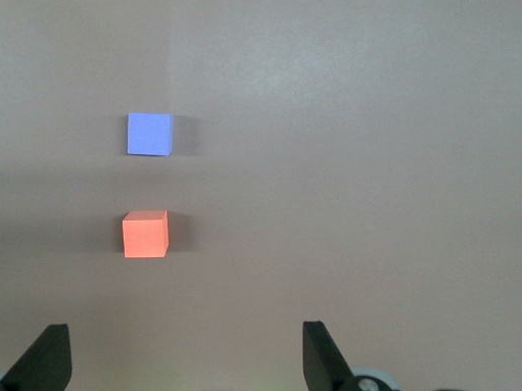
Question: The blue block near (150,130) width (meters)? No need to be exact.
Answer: 0.06m

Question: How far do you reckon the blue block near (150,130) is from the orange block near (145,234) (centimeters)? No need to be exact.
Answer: 16cm

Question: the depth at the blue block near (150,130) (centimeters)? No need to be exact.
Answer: 58cm

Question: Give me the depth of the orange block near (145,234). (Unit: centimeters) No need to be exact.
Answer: 61cm

